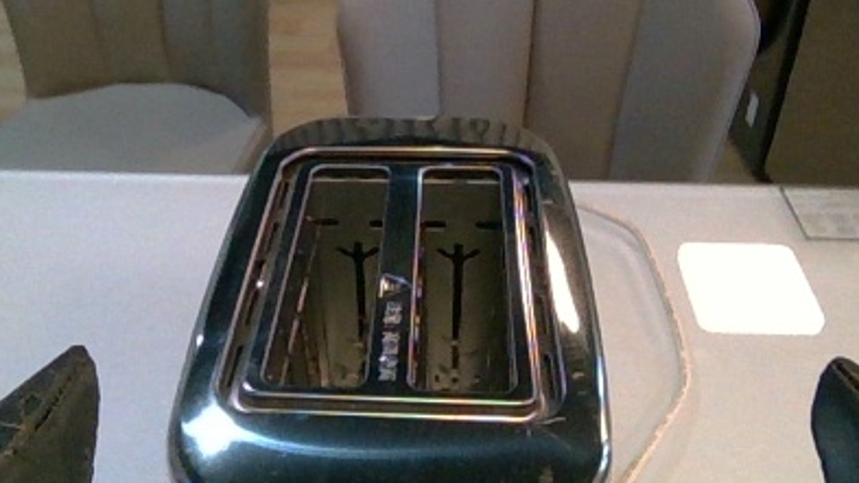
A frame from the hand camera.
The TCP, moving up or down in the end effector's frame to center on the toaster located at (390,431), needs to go 0.15 m down.
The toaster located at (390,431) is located 0.20 m from the end effector's fingertips.
